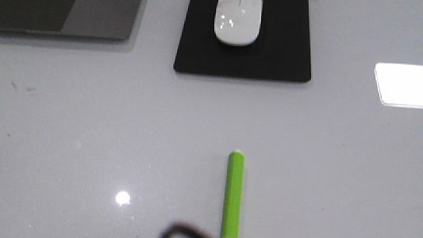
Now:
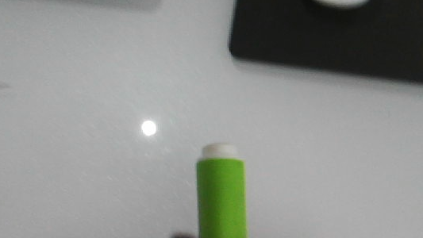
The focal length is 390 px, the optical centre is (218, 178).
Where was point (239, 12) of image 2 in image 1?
[179, 48]
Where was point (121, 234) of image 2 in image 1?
[107, 163]
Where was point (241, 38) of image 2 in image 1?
[180, 61]
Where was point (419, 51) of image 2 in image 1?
[285, 66]
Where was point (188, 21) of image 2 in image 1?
[148, 54]
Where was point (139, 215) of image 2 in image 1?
[117, 153]
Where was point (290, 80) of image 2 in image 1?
[210, 82]
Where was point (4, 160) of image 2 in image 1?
[33, 128]
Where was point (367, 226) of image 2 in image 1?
[254, 153]
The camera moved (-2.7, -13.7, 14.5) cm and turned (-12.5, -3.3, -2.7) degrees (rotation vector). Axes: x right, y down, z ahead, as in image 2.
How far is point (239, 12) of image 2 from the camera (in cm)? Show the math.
Same point in image 1: (179, 48)
Lens distortion: small
With the camera's turn undone = (179, 48) rotated by (12.5, 3.3, 2.7) degrees = (208, -56)
Disparity in y = -56 - 12 = -68 px
Pixels from centre = -56 - 178 = -234 px
Depth = (focal length * move down - pixels from centre * move ahead) / disparity = (390 * (-13.7) - (-234) * 14.5) / (-68) = (-5343 - (-3393)) / (-68) = -1950 / (-68) = 28.7 cm
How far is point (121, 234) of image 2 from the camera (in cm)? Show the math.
Same point in image 1: (107, 163)
Lens distortion: small
With the camera's turn undone = (107, 163) rotated by (12.5, 3.3, 2.7) degrees = (131, 72)
Disparity in y = 72 - 234 = -162 px
Pixels from centre = 72 - 178 = -106 px
Depth = (focal length * move down - pixels from centre * move ahead) / disparity = (390 * (-13.7) - (-106) * 14.5) / (-162) = (-5343 - (-1537)) / (-162) = -3806 / (-162) = 23.5 cm
